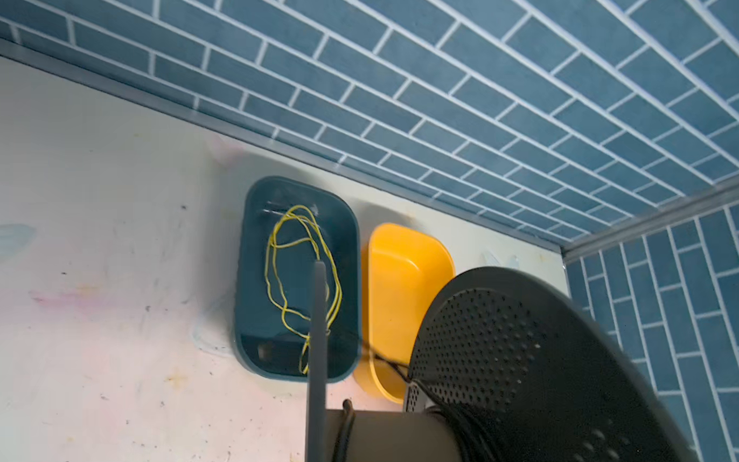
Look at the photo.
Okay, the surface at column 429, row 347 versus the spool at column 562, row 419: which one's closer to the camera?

the spool at column 562, row 419

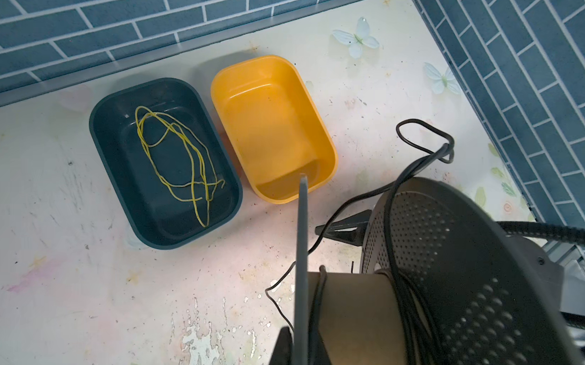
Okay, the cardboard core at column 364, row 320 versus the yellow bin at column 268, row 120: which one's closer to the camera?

the cardboard core

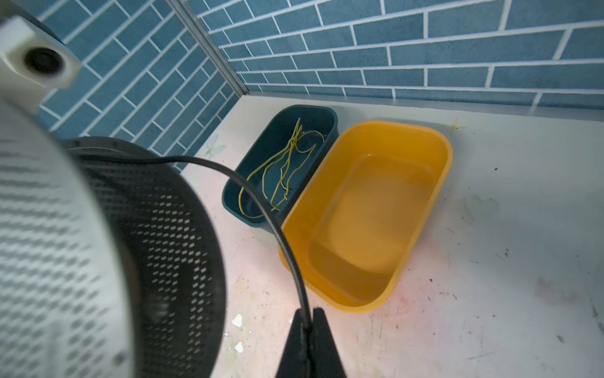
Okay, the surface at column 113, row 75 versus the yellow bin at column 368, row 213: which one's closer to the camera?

the yellow bin at column 368, row 213

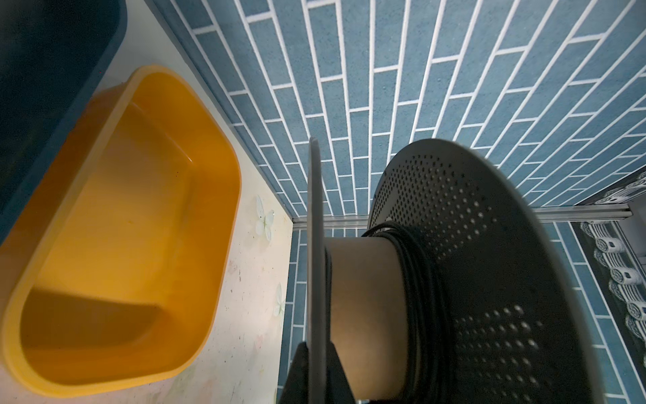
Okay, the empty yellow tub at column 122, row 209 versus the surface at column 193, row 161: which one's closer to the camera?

the empty yellow tub at column 122, row 209

